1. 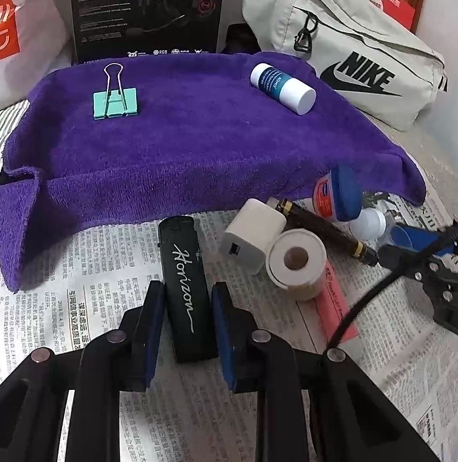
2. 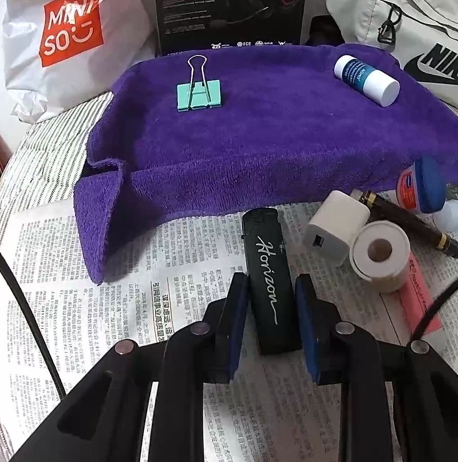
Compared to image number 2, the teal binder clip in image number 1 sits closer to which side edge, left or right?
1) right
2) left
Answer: 2)
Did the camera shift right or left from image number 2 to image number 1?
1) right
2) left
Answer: 1)
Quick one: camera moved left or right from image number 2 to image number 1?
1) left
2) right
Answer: 2)
